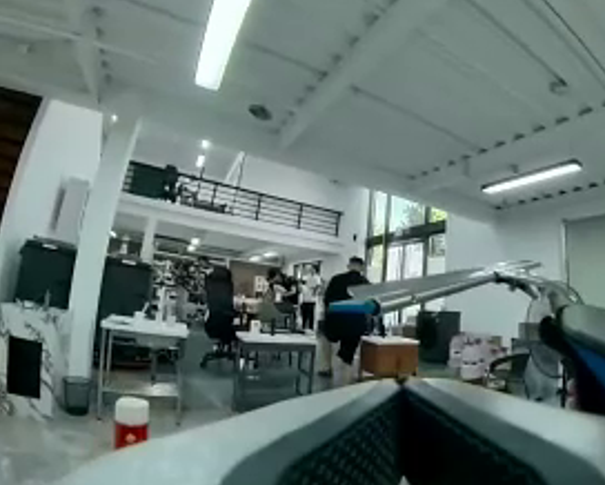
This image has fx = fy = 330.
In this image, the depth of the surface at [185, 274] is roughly 6.72 meters.
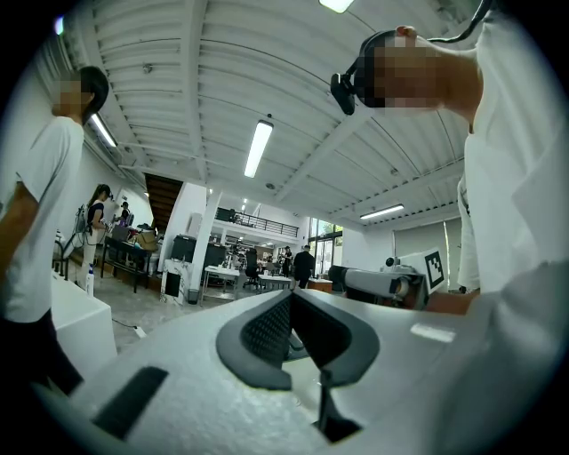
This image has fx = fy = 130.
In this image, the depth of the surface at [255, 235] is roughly 5.00 meters.
